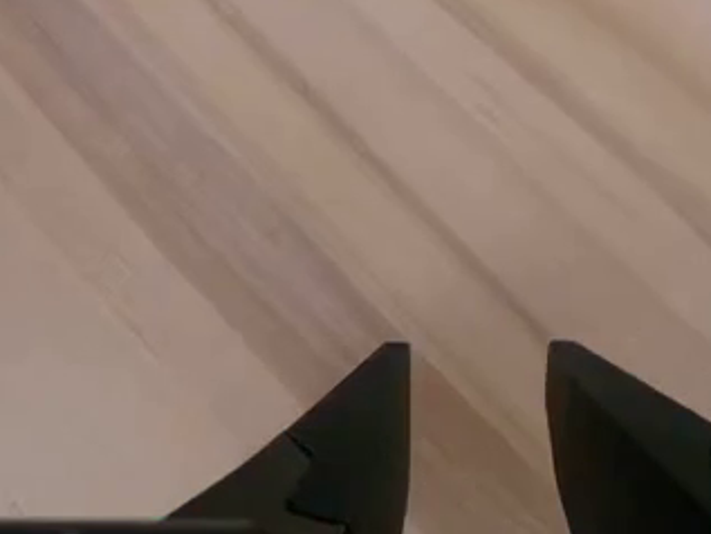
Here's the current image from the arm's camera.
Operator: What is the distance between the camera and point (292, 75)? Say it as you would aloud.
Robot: Seventeen centimetres
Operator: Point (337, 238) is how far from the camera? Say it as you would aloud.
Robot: Seventeen centimetres
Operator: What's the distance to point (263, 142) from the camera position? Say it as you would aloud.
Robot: Seventeen centimetres
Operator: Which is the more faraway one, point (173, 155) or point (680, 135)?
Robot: Point (173, 155)
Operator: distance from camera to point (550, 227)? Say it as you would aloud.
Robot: Sixteen centimetres
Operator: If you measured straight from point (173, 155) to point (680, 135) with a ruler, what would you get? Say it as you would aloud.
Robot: Twelve centimetres
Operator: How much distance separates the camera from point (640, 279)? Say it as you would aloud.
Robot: Fifteen centimetres
